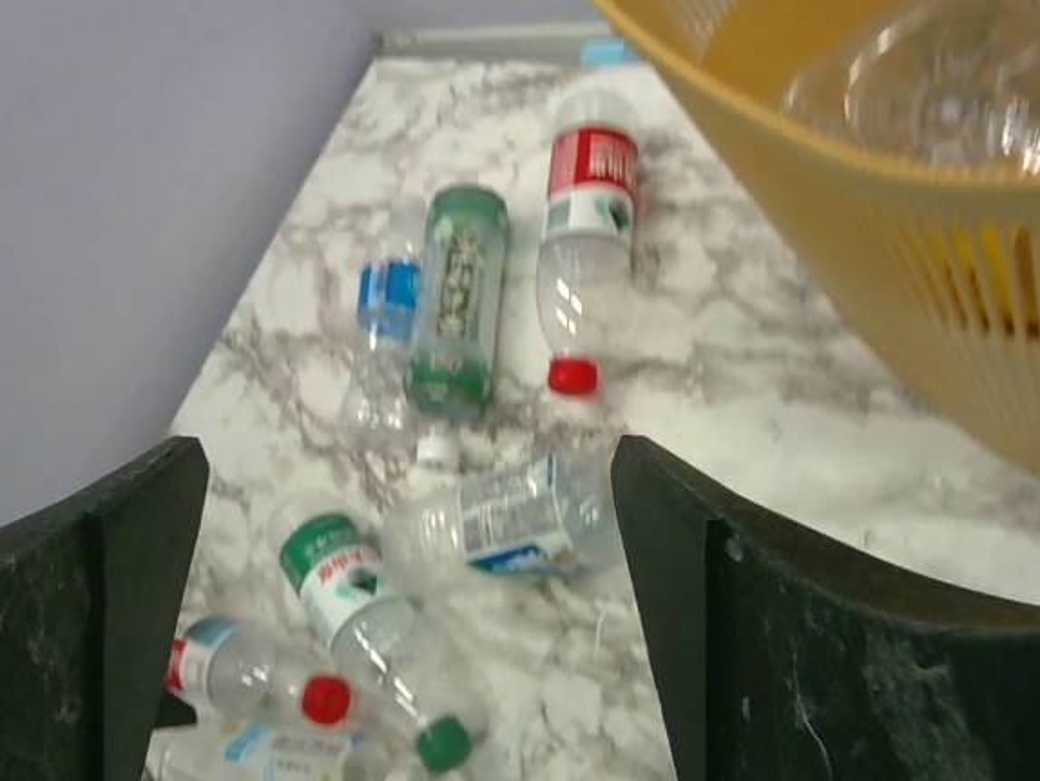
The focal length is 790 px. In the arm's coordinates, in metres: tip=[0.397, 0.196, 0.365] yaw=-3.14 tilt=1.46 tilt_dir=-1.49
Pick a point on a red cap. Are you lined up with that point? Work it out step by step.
Red cap: at (571, 374)
Going straight down, the gripper lands at: (829, 683)
Gap right in the image ≈ -0.098 m
Gap up in the image ≈ 0.191 m
Image right, in the arm's axes = (cos(yaw), sin(yaw)) = (cos(-3.14), sin(-3.14)) = (-1.000, -0.002)
Image up, in the arm's axes = (-sin(yaw), cos(yaw)) = (0.002, -1.000)
Move = gap right × image right + gap up × image up = -0.098 × (-1.000, -0.002) + 0.191 × (0.002, -1.000) = (0.098, -0.191) m
Goal = tip + move = (0.397, 0.196) + (0.098, -0.191) = (0.495, 0.005) m
Length of the move = √(0.098² + (-0.191)²) = 0.215 m
Lined up (within 0.02 m)? 0.215 ≥ 0.02, so no
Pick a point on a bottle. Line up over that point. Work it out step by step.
Bottle: at (591, 183)
Going straight down, the gripper lands at: (829, 683)
Gap right in the image ≈ -0.056 m
Gap up in the image ≈ 0.317 m
Image right, in the arm's axes = (cos(yaw), sin(yaw)) = (cos(-3.14), sin(-3.14)) = (-1.000, -0.002)
Image up, in the arm's axes = (-sin(yaw), cos(yaw)) = (0.002, -1.000)
Move = gap right × image right + gap up × image up = -0.056 × (-1.000, -0.002) + 0.317 × (0.002, -1.000) = (0.057, -0.317) m
Goal = tip + move = (0.397, 0.196) + (0.057, -0.317) = (0.454, -0.121) m
Length of the move = √(0.057² + (-0.317)²) = 0.322 m
Lined up already (within 0.02 m)? 0.322 ≥ 0.02, so no
